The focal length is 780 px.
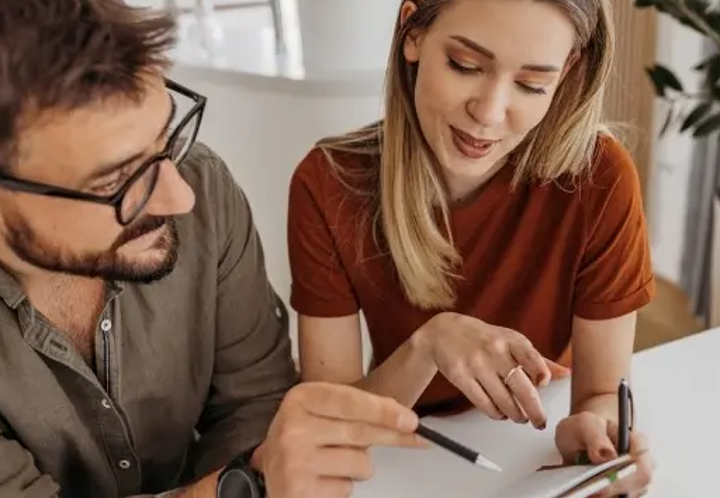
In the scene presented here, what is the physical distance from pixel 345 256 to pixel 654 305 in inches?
72.6

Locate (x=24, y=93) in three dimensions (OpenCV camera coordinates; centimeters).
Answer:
(-31, -14, 72)

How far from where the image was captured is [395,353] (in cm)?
102

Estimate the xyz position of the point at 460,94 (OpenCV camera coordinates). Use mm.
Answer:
(125, -191, 969)

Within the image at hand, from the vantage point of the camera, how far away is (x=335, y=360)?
114 centimetres

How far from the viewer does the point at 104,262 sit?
2.75 ft

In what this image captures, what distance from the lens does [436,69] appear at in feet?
3.20

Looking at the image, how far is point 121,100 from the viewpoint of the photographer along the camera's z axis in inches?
30.1

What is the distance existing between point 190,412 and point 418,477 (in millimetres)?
319

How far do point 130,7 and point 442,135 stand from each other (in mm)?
426

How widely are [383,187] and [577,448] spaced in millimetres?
434

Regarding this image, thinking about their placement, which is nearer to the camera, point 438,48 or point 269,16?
point 438,48

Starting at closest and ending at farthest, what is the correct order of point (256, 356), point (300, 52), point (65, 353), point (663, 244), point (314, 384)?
point (314, 384)
point (65, 353)
point (256, 356)
point (300, 52)
point (663, 244)

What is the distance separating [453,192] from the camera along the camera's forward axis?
1165 mm

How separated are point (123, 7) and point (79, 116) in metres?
0.13

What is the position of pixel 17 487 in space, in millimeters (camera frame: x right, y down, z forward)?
(-352, 245, 812)

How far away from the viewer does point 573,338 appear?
3.72 feet

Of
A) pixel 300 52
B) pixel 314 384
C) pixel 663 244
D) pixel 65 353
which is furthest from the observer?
pixel 663 244

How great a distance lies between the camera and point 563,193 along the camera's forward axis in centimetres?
111

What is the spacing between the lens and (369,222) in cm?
113

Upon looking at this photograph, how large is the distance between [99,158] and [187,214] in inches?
9.4

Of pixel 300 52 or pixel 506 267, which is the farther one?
pixel 300 52

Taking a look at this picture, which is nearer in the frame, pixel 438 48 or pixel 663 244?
pixel 438 48
